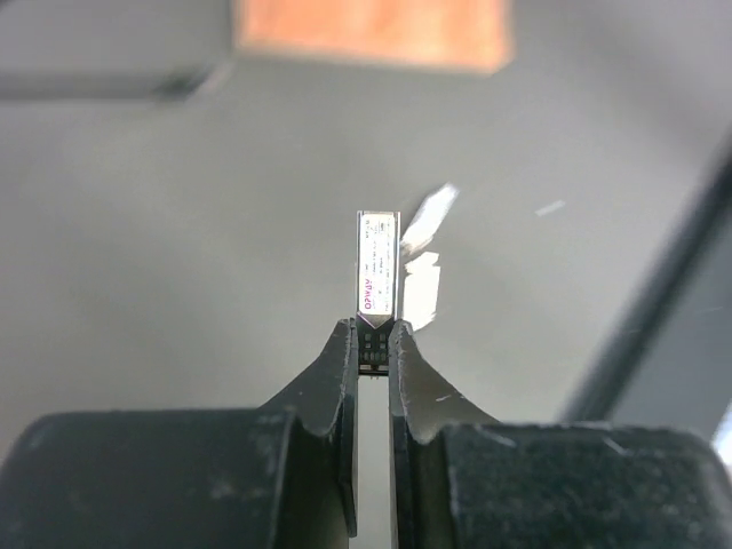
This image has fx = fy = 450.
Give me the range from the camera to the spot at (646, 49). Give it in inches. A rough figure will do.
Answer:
That's 18 in.
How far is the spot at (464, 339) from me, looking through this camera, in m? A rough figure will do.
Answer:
Depth: 0.38 m.
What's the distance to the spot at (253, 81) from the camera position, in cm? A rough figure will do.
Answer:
Depth: 34 cm.
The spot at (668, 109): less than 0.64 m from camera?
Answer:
Yes.
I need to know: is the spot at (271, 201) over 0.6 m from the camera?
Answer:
No.
